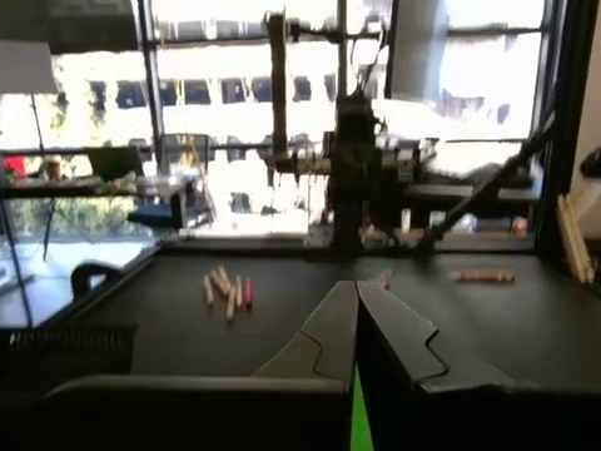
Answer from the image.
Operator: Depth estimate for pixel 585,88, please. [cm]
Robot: 65.5 cm.
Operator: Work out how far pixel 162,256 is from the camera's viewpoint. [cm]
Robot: 77.3 cm.
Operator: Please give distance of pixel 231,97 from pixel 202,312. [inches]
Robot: 113.2 in.
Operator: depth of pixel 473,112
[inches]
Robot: 124.6 in.
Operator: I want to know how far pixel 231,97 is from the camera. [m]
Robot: 3.172 m.
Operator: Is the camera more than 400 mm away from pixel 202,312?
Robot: Yes.
